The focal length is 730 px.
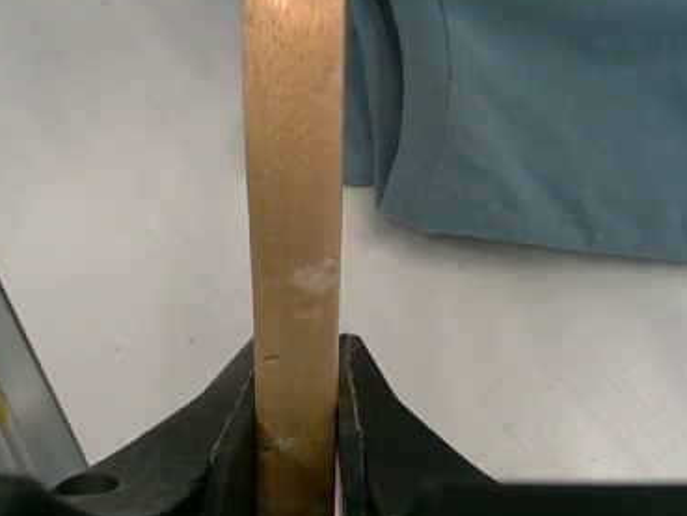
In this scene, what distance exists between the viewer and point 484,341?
33.6cm

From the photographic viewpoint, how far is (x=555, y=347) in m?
0.330

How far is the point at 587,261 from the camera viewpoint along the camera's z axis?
0.346 meters

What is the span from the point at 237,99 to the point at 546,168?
184 mm

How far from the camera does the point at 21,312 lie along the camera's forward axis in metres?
0.378

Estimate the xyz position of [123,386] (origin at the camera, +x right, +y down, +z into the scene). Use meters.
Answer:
(-0.106, 0.062, 0.351)

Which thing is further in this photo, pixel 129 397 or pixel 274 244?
pixel 129 397

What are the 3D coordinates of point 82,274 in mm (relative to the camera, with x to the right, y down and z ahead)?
(-137, 9, 382)

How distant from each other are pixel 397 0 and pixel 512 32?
52mm

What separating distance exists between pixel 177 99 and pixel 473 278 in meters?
0.204

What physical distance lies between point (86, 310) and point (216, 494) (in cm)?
31.9

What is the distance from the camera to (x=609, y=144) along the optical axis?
33.3 centimetres

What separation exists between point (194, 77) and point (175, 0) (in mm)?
67

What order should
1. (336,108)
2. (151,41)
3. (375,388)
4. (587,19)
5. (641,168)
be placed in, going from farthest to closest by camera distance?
(151,41)
(641,168)
(587,19)
(375,388)
(336,108)

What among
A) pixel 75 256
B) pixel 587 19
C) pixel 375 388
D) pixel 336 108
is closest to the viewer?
pixel 336 108

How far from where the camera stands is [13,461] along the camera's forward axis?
0.345m

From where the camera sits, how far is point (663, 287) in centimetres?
33.5

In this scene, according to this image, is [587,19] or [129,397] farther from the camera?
[129,397]

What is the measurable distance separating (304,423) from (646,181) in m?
0.283

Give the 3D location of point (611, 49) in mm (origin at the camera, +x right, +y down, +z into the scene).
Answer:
(115, -89, 314)

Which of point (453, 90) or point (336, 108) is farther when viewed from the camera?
point (453, 90)

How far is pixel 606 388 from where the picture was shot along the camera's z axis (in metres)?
0.318

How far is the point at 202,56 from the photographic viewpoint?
440 millimetres
